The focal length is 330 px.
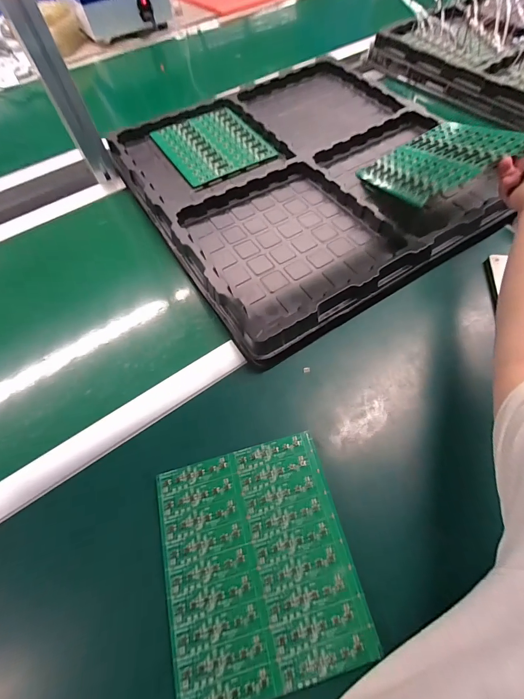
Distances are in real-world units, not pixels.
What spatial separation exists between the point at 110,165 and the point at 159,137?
109 millimetres

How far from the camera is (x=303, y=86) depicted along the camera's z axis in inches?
27.65

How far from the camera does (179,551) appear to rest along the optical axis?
0.339 metres

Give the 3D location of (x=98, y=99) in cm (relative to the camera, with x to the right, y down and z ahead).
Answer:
(-57.3, -88.4, 115.4)

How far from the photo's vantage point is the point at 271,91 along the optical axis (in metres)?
0.697

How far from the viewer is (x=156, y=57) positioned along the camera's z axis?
0.984 metres

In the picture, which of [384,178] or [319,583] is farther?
[384,178]

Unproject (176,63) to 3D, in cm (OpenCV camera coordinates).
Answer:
(-26.8, -90.1, 101.9)

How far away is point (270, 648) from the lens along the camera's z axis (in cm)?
30.0

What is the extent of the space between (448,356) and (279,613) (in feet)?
1.219

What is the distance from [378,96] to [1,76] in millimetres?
944

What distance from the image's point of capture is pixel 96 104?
1159 mm

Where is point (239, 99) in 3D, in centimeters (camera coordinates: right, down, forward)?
(-4.5, -51.3, 66.3)

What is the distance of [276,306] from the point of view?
1.432 feet

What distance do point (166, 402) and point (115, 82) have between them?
3.603 ft

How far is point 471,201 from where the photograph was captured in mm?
486

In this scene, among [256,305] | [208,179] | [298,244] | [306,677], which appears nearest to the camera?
[306,677]

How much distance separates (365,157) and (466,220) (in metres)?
0.228

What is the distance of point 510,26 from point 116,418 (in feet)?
3.566

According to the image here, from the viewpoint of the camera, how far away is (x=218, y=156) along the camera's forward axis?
59.7cm

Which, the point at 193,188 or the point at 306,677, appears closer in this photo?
the point at 306,677

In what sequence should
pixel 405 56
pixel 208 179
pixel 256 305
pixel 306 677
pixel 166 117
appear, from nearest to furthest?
pixel 306 677 → pixel 256 305 → pixel 208 179 → pixel 166 117 → pixel 405 56

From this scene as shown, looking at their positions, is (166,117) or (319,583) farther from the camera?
(166,117)
